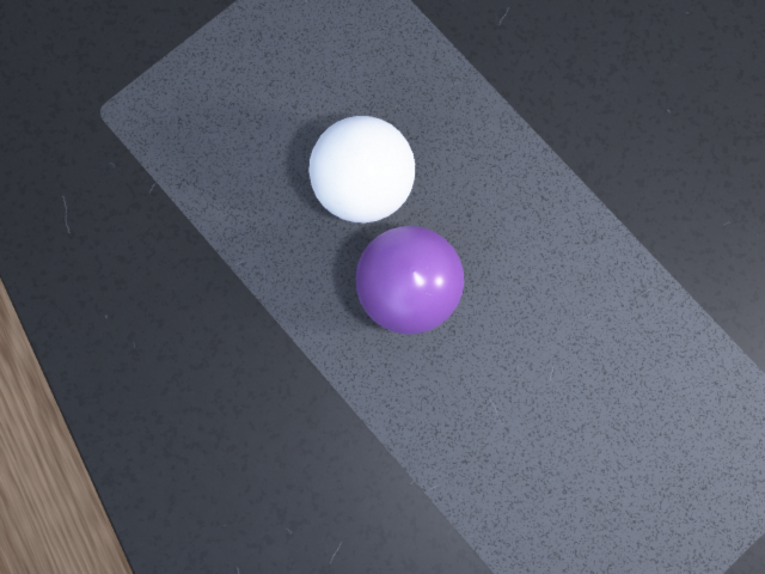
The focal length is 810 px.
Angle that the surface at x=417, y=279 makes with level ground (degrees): 10
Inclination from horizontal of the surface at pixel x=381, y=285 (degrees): 36
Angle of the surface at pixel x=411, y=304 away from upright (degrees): 54
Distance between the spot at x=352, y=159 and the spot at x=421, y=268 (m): 0.077
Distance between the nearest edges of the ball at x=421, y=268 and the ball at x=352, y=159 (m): 0.010
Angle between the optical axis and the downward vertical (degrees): 10
